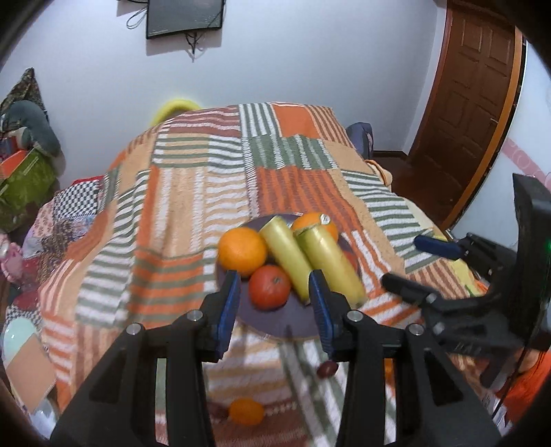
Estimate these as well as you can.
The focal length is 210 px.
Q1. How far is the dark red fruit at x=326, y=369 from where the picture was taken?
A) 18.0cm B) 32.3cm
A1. A) 18.0cm

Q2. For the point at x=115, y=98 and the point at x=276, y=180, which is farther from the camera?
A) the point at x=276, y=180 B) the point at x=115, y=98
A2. B) the point at x=115, y=98

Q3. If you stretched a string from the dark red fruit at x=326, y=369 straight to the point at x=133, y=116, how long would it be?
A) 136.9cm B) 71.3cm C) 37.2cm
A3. A) 136.9cm

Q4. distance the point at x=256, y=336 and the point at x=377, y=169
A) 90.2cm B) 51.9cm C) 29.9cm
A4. B) 51.9cm

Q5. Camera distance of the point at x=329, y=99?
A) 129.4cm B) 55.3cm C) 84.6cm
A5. A) 129.4cm

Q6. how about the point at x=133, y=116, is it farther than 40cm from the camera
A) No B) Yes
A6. B) Yes

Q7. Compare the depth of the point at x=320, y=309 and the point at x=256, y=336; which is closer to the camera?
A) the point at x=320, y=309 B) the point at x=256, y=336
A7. A) the point at x=320, y=309

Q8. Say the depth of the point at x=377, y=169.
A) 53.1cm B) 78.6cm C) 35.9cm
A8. A) 53.1cm

